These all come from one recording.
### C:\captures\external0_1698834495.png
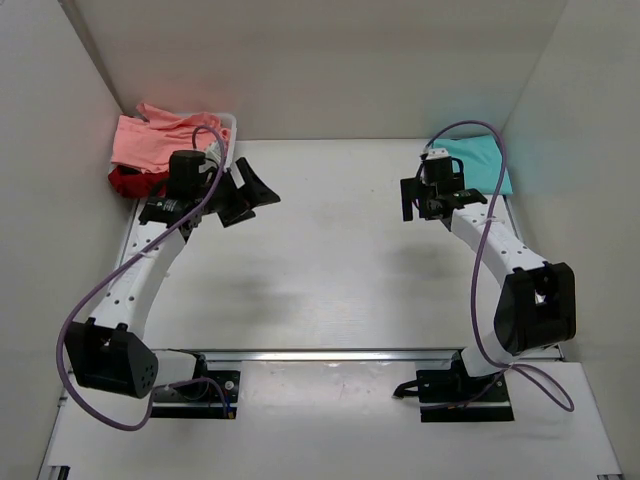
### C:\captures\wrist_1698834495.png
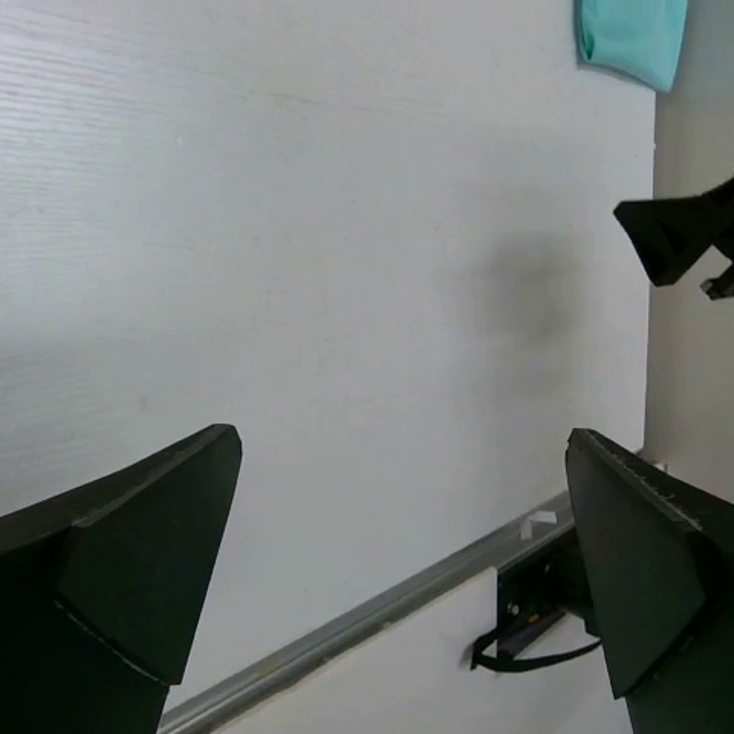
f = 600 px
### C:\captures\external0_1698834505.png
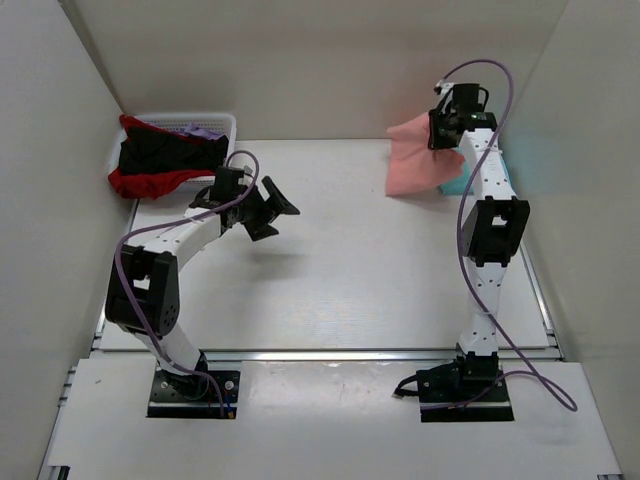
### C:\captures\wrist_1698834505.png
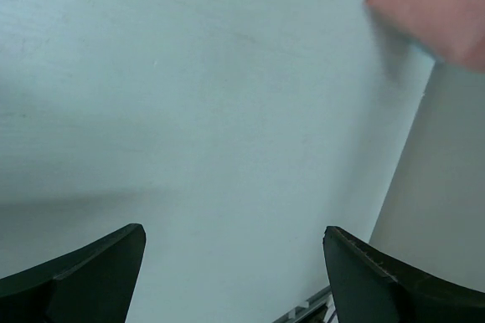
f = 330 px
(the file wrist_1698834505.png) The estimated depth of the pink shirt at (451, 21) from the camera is 363 mm.
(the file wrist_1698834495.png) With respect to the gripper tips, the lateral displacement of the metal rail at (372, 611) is 36 mm to the left.
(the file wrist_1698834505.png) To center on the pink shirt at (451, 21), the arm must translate right.
